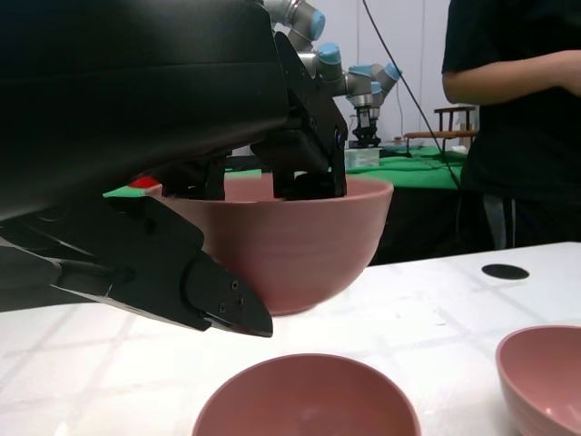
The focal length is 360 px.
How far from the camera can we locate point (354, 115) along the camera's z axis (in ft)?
4.356

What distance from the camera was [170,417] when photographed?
0.914 ft

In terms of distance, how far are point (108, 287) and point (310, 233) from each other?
2.56 inches

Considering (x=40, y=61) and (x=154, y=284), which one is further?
(x=154, y=284)

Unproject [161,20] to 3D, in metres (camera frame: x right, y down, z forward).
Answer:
(-0.025, -0.036, 0.066)

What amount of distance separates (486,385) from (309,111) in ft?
0.941

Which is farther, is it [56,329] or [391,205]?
[391,205]

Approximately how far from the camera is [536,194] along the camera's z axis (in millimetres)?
735

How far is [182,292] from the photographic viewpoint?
0.331 ft

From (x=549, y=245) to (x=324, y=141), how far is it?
642mm

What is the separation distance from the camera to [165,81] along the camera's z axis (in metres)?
0.067

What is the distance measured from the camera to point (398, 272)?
0.541 meters

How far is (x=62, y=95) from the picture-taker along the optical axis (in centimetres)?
5.5

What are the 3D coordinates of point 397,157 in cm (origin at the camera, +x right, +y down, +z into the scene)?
(32.5, -19.3, 115.0)

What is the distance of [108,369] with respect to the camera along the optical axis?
0.345 m

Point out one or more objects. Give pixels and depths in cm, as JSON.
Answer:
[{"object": "person", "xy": [517, 119], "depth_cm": 75.7}]

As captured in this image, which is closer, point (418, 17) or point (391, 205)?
point (391, 205)

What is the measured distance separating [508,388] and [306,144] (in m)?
0.200
